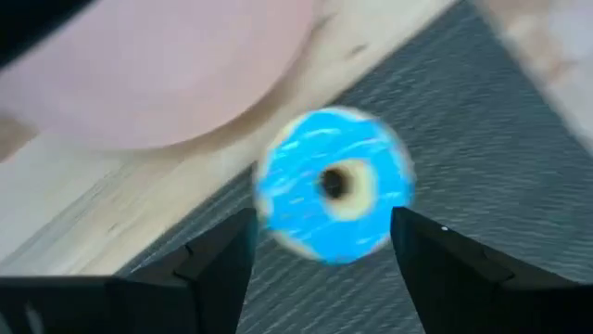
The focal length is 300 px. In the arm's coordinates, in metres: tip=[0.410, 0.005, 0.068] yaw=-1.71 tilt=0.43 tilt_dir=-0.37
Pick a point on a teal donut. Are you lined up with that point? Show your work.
Teal donut: pixel (334, 186)
Where the gripper would land: (310, 213)
Gap right in the picture ≈ 0.013 m
Gap up in the picture ≈ 0.013 m
Picture right, in the arm's axes = (cos(yaw), sin(yaw)) = (cos(-1.71), sin(-1.71)) = (-0.139, -0.990)
Picture up, in the arm's axes = (-sin(yaw), cos(yaw)) = (0.990, -0.139)
Move = gap right × picture right + gap up × picture up = 0.013 × (-0.139, -0.990) + 0.013 × (0.990, -0.139) = (0.011, -0.015) m
Goal = tip + move = (0.410, 0.005) + (0.011, -0.015) = (0.421, -0.010) m
Length of the move = √(0.011² + (-0.015)²) = 0.019 m
Lined up (within 0.02 m)? 0.019 < 0.02, so yes
